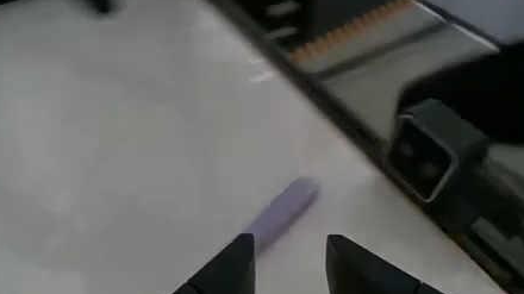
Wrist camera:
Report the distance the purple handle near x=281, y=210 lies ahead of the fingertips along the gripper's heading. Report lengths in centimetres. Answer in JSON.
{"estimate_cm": 12.5}

